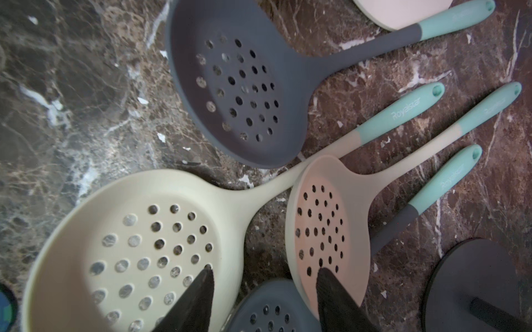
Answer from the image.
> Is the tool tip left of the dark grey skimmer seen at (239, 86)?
No
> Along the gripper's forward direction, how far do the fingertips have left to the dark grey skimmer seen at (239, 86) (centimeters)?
About 6.8 centimeters
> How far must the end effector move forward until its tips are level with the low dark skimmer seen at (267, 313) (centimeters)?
About 1.8 centimeters
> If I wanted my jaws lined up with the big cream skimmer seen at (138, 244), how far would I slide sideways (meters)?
Left: 0.074 meters
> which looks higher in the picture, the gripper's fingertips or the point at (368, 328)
The gripper's fingertips
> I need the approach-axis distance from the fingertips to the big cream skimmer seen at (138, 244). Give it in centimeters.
About 1.6 centimeters
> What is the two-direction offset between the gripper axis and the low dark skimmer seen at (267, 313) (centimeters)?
Right: 0.3 centimeters and down: 6.5 centimeters
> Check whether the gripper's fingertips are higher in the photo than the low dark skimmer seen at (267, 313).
Yes
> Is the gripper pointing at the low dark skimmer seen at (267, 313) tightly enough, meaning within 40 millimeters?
No
